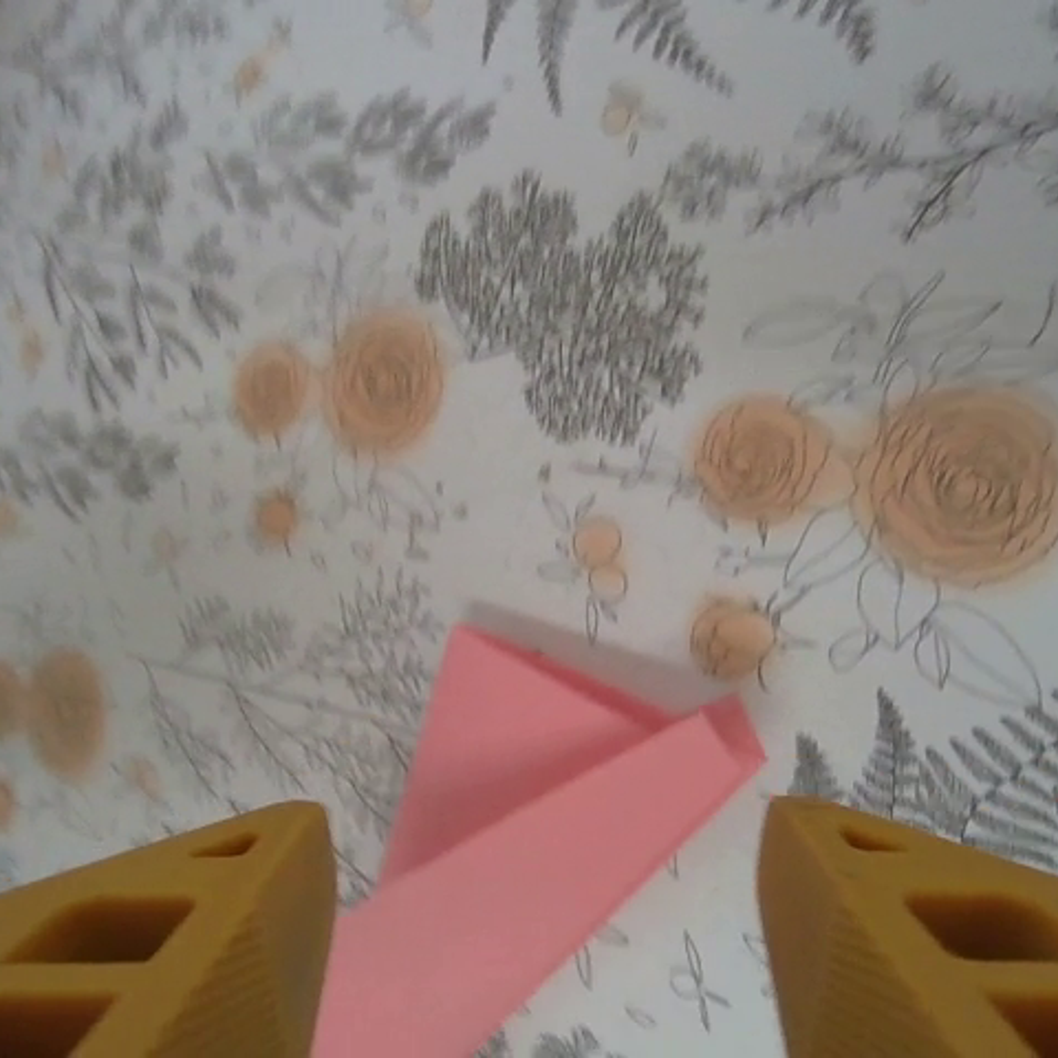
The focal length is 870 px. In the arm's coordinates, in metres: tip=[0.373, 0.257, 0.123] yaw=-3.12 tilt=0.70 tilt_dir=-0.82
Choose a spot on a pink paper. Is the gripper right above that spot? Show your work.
Pink paper: pixel (556, 787)
Going straight down, the gripper lands at: (787, 703)
Gap right in the picture ≈ -0.044 m
Gap up in the picture ≈ -0.018 m
Picture right, in the arm's axes = (cos(yaw), sin(yaw)) = (cos(-3.12), sin(-3.12)) = (-1.000, -0.022)
Picture up, in the arm's axes = (-sin(yaw), cos(yaw)) = (0.022, -1.000)
Move = gap right × picture right + gap up × picture up = -0.044 × (-1.000, -0.022) + (-0.018) × (0.022, -1.000) = (0.044, 0.019) m
New position = tip + move = (0.373, 0.257) + (0.044, 0.019) = (0.417, 0.276) m
Length of the move = √(0.044² + 0.019²) = 0.048 m
Lined up (within 0.02 m)? 0.048 ≥ 0.02, so no
